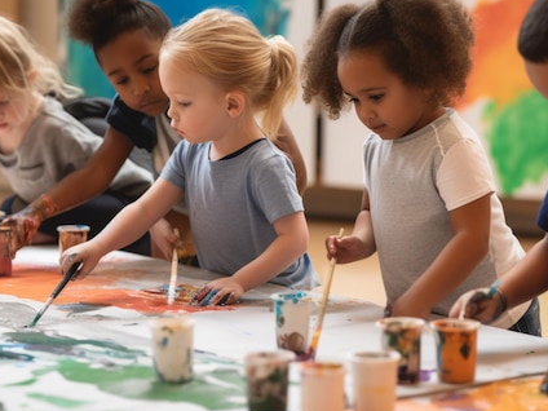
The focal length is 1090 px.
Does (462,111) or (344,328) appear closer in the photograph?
(344,328)

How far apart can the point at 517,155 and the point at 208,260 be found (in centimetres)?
237

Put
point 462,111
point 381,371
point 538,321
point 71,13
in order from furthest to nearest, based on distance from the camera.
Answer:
1. point 462,111
2. point 71,13
3. point 538,321
4. point 381,371

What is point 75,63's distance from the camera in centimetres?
561

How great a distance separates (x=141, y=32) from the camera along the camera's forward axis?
2694 millimetres

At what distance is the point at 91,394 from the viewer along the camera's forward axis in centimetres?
147

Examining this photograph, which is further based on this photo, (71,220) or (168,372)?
(71,220)

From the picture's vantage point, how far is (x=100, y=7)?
106 inches

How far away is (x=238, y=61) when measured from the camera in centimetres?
224

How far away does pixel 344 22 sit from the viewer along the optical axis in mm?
2106

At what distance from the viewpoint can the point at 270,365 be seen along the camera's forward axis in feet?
4.50

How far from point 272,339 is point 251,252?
1.90ft

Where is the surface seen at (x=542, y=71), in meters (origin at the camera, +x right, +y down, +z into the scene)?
(0.38, -0.19, 1.54)

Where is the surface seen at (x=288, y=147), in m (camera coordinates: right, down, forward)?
(0.04, -0.14, 2.60)

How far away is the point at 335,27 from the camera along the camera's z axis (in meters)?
2.12

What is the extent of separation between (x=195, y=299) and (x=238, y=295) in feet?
0.27

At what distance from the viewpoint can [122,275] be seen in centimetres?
242

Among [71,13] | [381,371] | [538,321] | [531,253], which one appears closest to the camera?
[381,371]

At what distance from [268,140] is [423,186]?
0.42 metres

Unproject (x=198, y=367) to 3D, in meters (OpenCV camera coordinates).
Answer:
(-0.11, 0.24, 1.60)

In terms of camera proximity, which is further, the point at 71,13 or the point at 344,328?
the point at 71,13

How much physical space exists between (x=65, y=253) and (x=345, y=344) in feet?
2.51

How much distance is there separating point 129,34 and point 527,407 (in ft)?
5.21
